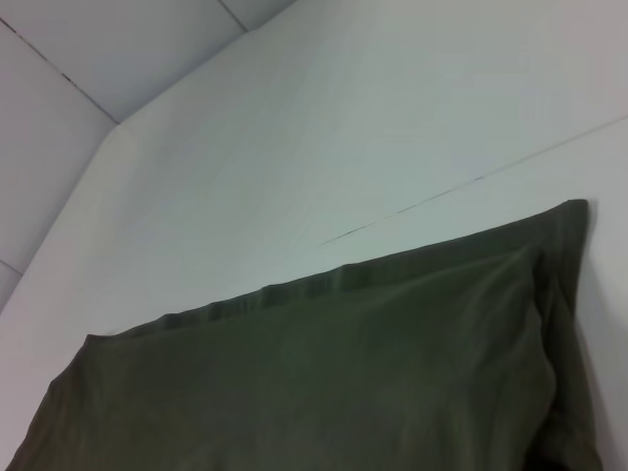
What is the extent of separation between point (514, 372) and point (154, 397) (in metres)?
0.329

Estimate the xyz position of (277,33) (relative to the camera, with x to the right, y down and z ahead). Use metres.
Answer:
(-0.055, -0.305, 0.968)

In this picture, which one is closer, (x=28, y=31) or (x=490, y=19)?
(x=490, y=19)

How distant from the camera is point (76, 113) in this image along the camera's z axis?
1.241 meters

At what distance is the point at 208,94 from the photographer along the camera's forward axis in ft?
3.294

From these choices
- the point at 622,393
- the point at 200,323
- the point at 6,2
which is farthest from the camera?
the point at 6,2

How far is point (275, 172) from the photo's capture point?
0.662 metres

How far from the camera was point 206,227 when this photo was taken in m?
0.687

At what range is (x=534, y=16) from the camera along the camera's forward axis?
0.522 metres

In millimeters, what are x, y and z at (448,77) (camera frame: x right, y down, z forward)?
(116, -136, 550)

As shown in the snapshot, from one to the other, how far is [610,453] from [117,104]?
3.849ft

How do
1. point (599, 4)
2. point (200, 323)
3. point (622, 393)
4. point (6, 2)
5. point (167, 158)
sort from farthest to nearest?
point (6, 2) > point (167, 158) > point (200, 323) > point (599, 4) > point (622, 393)

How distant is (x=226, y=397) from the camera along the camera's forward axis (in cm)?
46.6

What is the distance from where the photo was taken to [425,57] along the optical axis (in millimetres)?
601

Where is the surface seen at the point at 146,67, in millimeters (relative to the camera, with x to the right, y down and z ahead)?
(-306, -307, 1181)

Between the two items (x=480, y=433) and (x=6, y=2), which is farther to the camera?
(x=6, y=2)

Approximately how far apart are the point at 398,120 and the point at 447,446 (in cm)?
32.0

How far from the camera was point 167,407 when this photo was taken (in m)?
0.512

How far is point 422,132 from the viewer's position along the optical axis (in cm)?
52.1

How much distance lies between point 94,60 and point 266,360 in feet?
3.005

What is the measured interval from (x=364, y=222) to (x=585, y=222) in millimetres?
181

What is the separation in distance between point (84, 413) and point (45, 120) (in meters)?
0.750

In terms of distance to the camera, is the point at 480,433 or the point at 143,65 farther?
the point at 143,65
